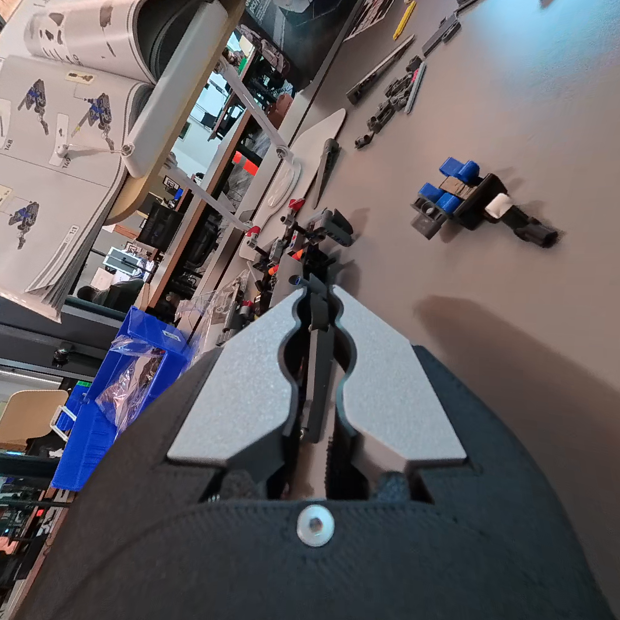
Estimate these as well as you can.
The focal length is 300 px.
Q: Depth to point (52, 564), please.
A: 4.8cm
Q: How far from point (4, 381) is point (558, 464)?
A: 729.2cm
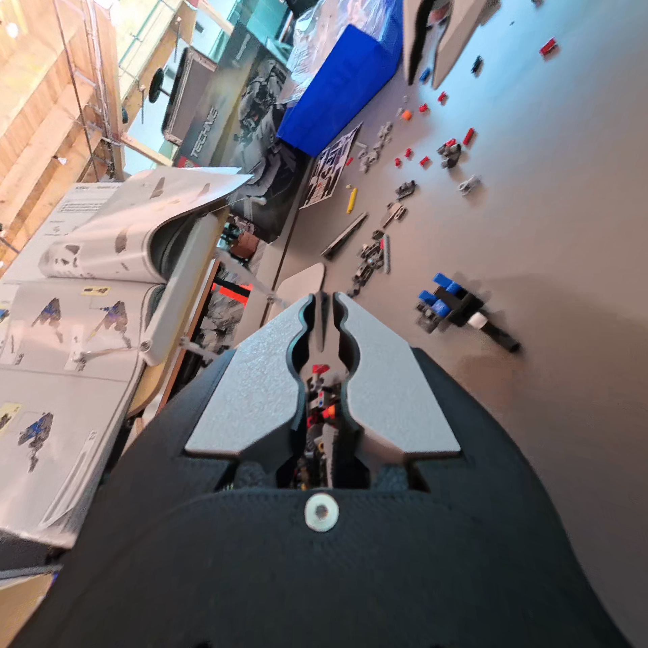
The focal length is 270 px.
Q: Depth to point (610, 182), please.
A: 15.7cm
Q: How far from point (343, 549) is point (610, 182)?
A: 23.0cm
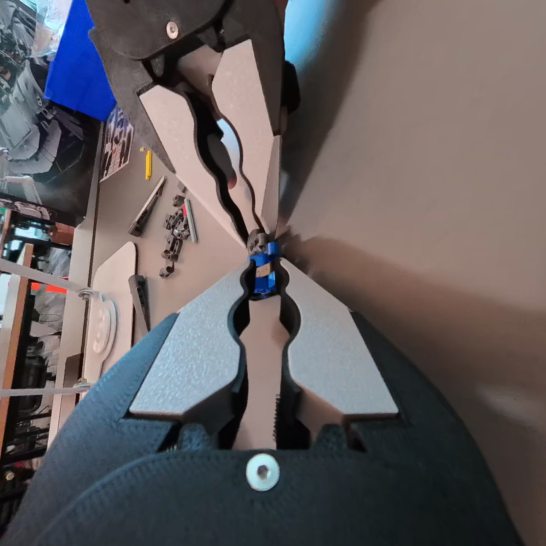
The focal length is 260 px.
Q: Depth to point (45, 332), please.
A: 314.7cm
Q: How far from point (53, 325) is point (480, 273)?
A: 502.1cm
